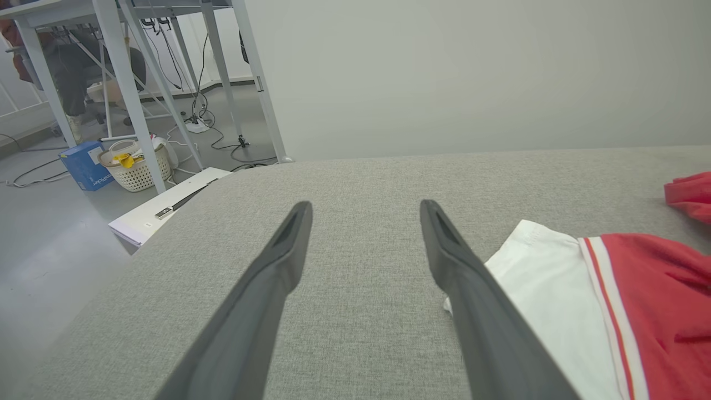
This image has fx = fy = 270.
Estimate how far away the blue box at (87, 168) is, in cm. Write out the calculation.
Physical size ≈ 19.9 cm
Edge pixels: (78, 145), (96, 189)
Size in pixels = √((96 − 78)² + (189 − 145)²) = 48 px
Distance from the camera = focal length × physical size / size in pixels = 270 × 19.9 / 48 = 111.9 cm
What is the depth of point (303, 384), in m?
0.16
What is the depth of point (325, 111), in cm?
61.4
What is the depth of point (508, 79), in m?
0.51
